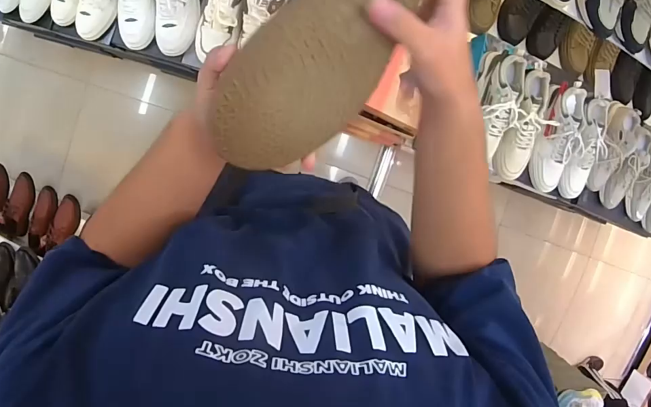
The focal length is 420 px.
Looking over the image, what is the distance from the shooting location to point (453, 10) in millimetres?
298

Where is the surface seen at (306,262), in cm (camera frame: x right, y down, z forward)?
(-1.5, 4.9, 34.8)

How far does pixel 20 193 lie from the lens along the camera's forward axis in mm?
1335

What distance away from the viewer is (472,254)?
1.362 ft

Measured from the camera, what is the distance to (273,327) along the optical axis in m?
0.268

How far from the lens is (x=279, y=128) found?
31.9 centimetres

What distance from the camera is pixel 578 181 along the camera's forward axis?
1019 mm

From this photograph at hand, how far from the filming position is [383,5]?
271mm

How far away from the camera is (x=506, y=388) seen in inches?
10.31

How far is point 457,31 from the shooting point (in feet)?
0.999
